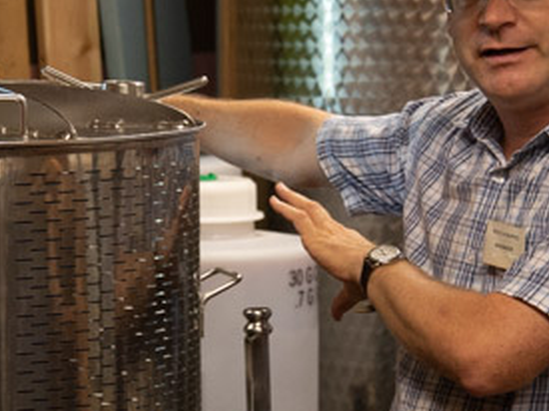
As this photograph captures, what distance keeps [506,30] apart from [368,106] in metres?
1.23

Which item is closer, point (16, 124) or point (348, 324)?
point (16, 124)

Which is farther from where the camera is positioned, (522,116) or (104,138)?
(522,116)

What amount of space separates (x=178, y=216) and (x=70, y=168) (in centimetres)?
22

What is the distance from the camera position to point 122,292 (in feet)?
6.62

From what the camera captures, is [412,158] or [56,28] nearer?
[412,158]

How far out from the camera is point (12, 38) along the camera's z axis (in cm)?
440

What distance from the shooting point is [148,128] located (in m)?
2.08

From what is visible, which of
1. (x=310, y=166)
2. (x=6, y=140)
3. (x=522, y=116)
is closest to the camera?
(x=6, y=140)

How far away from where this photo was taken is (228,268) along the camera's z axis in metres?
2.94

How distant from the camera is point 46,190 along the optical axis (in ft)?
6.32

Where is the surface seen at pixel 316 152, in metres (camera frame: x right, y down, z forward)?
(0.07, -0.09, 2.82)

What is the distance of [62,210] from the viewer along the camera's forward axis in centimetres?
194

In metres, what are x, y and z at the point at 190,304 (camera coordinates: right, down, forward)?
(-0.11, 0.13, 2.18)

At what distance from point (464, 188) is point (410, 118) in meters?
0.30

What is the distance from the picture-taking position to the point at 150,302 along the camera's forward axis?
207 cm

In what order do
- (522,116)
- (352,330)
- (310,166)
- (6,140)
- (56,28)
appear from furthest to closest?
(56,28)
(352,330)
(310,166)
(522,116)
(6,140)

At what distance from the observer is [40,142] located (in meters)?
1.92

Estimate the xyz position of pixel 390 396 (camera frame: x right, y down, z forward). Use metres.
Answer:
(0.25, 0.41, 3.59)

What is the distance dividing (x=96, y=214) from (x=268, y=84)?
5.91 ft

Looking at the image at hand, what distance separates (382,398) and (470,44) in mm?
1380

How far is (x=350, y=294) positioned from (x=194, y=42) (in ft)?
8.27

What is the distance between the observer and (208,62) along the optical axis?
15.7ft
